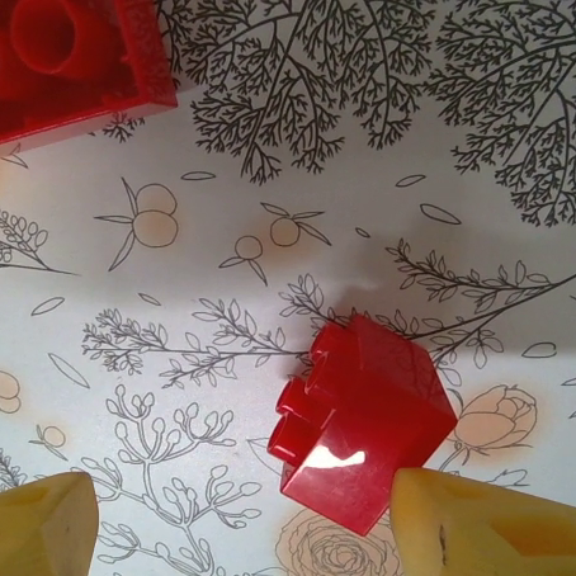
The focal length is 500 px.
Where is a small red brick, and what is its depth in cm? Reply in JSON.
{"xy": [363, 425], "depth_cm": 9.3}
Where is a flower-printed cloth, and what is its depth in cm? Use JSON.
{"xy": [212, 190], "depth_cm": 11.2}
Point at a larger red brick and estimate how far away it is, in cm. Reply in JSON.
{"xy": [34, 65], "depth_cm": 8.8}
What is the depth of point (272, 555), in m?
0.142
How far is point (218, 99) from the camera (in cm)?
10.5
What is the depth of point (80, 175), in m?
0.116
